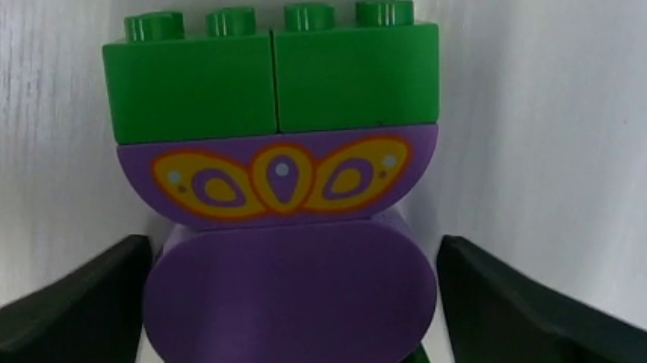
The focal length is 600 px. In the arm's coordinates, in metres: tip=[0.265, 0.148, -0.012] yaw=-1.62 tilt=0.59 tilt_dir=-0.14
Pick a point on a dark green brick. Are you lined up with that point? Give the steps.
Dark green brick: pixel (179, 86)
Spot straight below the gripper: (291, 252)
Error right in the picture ~ -0.022 m
Error up in the picture ~ 0.045 m
Picture right, in the arm's axes = (cos(yaw), sin(yaw)) = (cos(-1.62), sin(-1.62)) = (-0.049, -0.999)
Picture up, in the arm's axes = (-sin(yaw), cos(yaw)) = (0.999, -0.049)
Move = error right * picture right + error up * picture up = -0.022 * (-0.049, -0.999) + 0.045 * (0.999, -0.049) = (0.046, 0.020) m
Goal = tip + move = (0.265, 0.148) + (0.046, 0.020) = (0.311, 0.168) m
Distance to move = sqrt(0.046**2 + 0.020**2) = 0.050 m
Lined up (within 0.02 m)? 0.050 >= 0.02, so no
